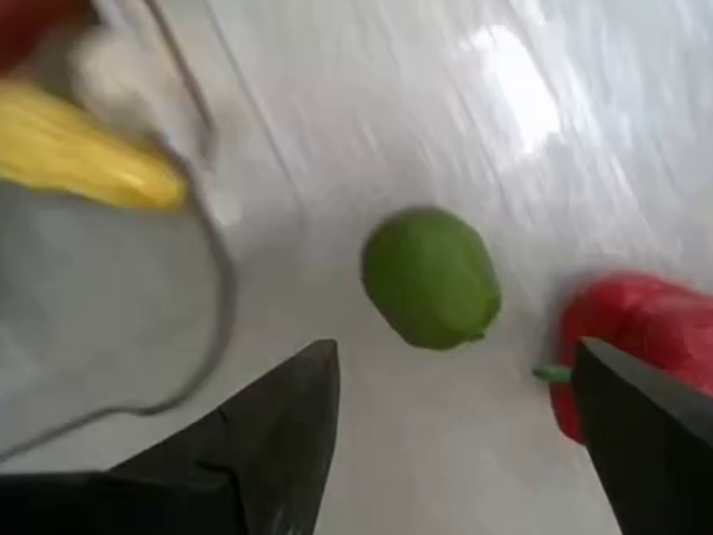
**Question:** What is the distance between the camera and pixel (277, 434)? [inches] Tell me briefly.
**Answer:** Somewhere near 2.8 inches.

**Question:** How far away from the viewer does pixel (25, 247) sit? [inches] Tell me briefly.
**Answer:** I'd estimate 9.4 inches.

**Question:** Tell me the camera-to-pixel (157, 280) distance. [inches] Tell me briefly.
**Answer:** About 9.2 inches.

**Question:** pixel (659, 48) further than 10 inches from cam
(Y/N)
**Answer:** N

